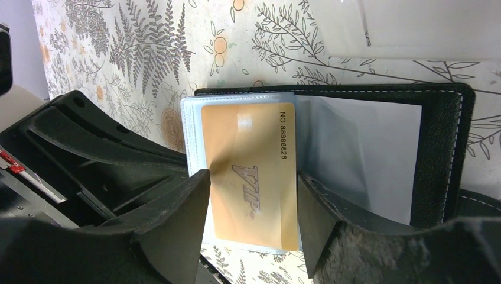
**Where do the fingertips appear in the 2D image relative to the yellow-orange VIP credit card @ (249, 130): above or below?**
In the 2D image, the fingertips are below the yellow-orange VIP credit card @ (249, 130).

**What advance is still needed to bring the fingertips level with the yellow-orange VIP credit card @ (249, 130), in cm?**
The yellow-orange VIP credit card @ (249, 130) is 1.3 cm ahead.

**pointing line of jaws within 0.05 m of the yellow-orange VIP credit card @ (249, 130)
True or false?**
true

